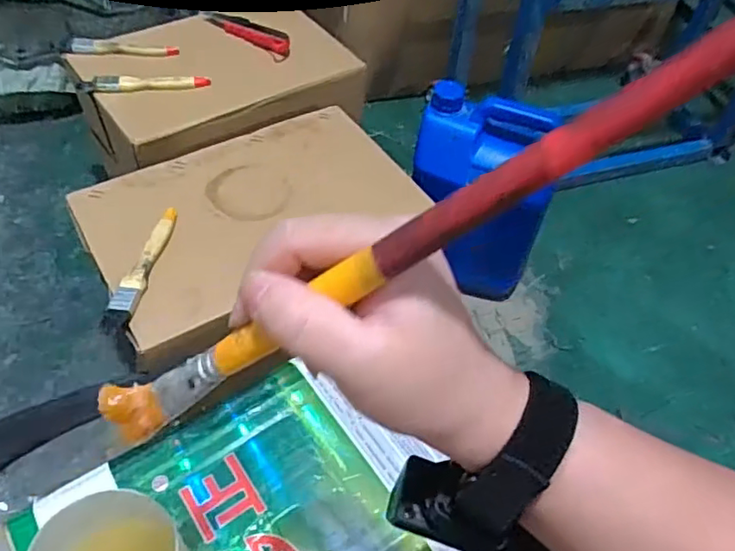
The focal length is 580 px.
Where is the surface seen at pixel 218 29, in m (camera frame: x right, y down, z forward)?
(-0.212, -0.348, 0.846)

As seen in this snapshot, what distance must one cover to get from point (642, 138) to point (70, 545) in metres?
1.17

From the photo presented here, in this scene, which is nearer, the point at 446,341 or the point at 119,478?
the point at 446,341

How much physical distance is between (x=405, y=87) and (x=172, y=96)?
17.18 inches

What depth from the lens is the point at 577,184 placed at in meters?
1.04

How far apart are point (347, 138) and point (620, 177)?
55.0 cm

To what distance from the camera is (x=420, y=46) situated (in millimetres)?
1030

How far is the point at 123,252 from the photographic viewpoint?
1.993 feet

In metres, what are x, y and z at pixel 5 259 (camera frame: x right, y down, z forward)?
(-0.550, -0.023, 0.901)

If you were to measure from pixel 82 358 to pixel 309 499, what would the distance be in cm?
48.8

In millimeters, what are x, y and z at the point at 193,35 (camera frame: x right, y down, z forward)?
(-245, -337, 840)

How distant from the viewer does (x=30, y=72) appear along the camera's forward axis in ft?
3.40

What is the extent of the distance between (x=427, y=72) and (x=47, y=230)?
27.13 inches

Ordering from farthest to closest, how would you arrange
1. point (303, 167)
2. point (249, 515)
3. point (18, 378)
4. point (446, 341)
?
point (18, 378) > point (303, 167) > point (249, 515) > point (446, 341)

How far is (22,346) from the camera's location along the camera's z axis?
2.693 ft

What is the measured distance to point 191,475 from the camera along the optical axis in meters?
0.48

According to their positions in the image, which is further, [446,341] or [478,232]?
[478,232]

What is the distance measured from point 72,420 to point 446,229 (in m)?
0.19

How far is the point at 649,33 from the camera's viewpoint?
1.20 metres

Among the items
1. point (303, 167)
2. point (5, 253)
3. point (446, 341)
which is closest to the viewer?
point (446, 341)

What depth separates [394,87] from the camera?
109.2 centimetres

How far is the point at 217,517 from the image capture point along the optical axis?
0.46 m

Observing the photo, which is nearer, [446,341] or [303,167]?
[446,341]
